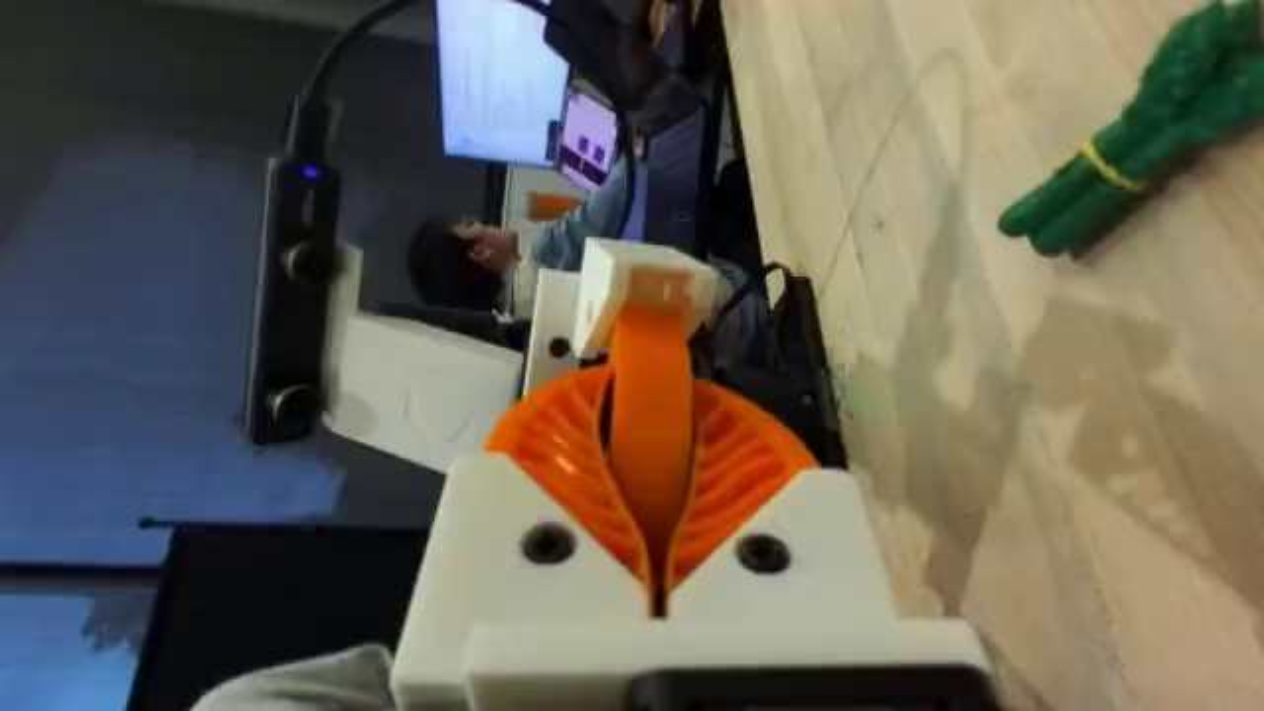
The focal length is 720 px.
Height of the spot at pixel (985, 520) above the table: 0.0 inches
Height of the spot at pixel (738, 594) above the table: 7.3 inches
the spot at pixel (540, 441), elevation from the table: 8.1 inches
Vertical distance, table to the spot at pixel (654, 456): 7.4 inches
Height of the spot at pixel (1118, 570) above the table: 0.0 inches
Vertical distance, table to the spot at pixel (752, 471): 6.9 inches
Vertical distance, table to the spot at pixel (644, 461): 7.4 inches
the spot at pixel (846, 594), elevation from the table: 6.8 inches
